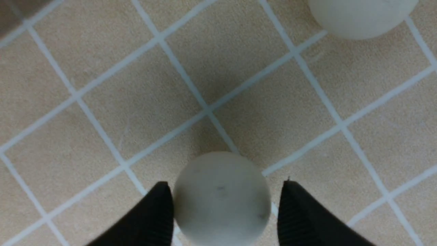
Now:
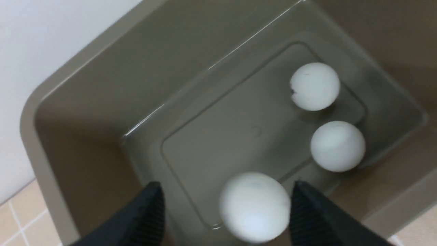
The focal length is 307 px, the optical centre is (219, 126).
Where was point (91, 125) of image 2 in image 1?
out of view
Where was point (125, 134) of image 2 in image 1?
out of view
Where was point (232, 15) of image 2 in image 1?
out of view
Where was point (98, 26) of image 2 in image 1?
out of view
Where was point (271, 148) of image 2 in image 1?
out of view
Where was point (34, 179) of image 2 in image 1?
out of view
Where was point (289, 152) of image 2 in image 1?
out of view
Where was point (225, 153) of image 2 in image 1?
out of view
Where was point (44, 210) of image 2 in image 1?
out of view
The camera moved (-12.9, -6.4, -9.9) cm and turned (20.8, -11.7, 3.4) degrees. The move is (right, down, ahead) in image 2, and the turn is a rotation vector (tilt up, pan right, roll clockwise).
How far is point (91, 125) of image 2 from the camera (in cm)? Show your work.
Match in image 1: out of view, so can't triangulate
Depth by eye: about 28.0 cm
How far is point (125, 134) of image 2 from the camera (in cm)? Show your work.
Match in image 1: out of view, so can't triangulate
Depth by eye: about 32.3 cm
